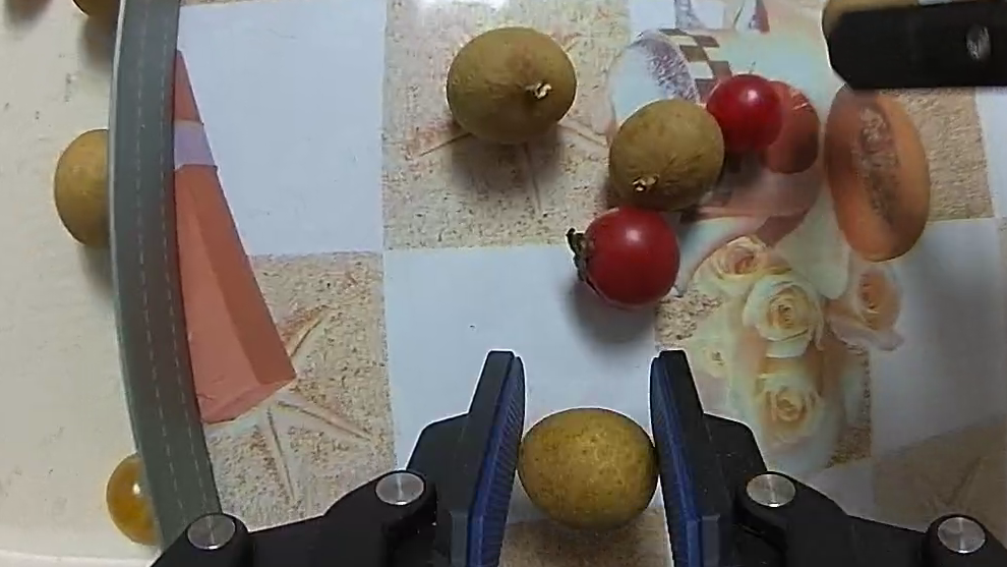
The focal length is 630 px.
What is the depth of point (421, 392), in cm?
13.5
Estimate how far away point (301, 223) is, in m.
0.135
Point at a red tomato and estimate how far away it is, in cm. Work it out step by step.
Position in the image: (630, 245)
Opposite edges: (584, 280), (675, 235)
Size in pixels = sqrt((675 - 584)^2 + (280 - 235)^2) = 102 px
Real size: about 2.2 cm
Distance = focal length * real size / size in pixels = 630 * 2.2 / 102 = 13.6 cm
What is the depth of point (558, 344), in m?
0.144
